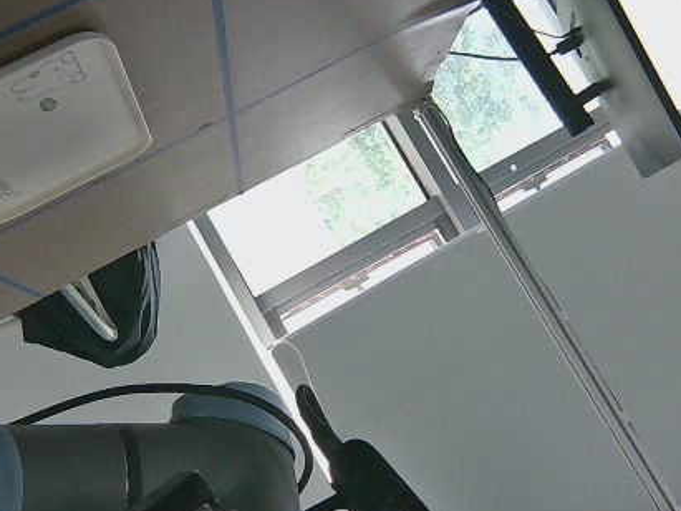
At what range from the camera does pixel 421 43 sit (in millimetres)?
1183

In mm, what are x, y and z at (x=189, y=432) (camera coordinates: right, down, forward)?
(-90, 105, 452)

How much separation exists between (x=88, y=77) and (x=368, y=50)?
0.46 meters

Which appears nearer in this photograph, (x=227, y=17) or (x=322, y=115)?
(x=227, y=17)

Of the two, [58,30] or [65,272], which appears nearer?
[58,30]

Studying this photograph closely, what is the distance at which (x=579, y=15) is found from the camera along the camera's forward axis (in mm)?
1133

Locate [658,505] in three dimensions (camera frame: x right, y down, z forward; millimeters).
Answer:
(567, 445, 1378)

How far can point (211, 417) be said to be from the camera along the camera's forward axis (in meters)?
0.46

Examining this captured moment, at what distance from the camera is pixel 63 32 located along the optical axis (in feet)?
2.12

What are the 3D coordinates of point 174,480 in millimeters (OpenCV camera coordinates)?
(-51, 68, 232)

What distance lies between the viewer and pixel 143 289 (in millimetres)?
2119

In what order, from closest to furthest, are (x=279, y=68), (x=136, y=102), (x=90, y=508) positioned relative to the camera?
(x=90, y=508), (x=136, y=102), (x=279, y=68)

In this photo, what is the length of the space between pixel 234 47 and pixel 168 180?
33.8cm

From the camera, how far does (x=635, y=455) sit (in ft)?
4.57

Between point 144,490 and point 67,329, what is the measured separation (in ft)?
5.53

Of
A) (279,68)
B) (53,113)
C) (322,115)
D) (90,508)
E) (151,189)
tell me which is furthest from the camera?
(322,115)

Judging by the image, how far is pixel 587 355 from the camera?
1.43m

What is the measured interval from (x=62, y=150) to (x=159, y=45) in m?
0.18

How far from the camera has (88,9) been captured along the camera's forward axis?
638mm

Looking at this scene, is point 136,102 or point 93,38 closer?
point 93,38

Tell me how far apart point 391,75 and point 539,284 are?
48.4cm

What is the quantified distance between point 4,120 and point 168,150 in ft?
1.03

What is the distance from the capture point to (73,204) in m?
1.02
